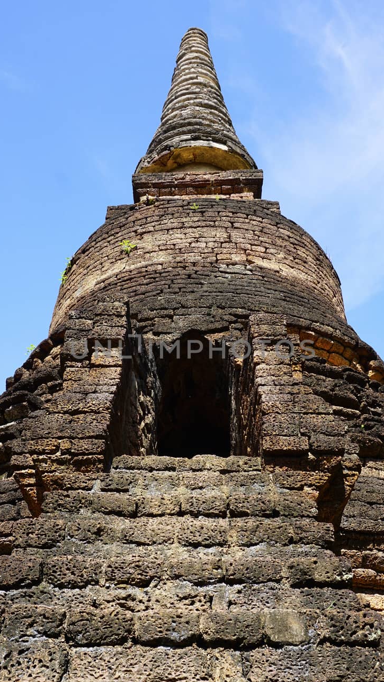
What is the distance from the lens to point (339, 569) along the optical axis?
2435 mm

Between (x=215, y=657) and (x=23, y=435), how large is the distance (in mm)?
1661

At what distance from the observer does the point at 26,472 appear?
10.7 feet

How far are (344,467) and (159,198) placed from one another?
5.47 m

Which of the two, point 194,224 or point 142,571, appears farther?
point 194,224

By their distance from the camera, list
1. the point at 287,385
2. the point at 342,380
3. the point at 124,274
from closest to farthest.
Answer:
the point at 287,385, the point at 342,380, the point at 124,274

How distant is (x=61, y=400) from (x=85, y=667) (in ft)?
5.57

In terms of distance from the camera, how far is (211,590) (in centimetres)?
238

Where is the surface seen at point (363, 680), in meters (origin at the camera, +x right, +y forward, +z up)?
(0.54, 2.06, -1.06)

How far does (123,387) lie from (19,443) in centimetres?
86

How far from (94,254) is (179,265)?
5.22ft

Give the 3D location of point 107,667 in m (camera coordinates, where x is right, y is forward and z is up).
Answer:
(-0.27, 2.09, -1.04)

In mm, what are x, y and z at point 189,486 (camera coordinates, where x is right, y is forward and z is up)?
(-9, 2903, -640)

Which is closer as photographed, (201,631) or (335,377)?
(201,631)

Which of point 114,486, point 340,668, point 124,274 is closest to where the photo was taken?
point 340,668

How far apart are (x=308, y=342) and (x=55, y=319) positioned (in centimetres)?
324

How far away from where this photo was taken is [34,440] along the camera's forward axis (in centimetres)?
332

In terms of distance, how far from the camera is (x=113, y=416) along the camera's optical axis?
361 cm

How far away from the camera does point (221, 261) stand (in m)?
6.75

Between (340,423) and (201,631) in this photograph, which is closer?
(201,631)

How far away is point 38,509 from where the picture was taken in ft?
10.6

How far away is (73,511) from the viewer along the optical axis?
2.72 metres

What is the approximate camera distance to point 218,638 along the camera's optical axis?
2.20m
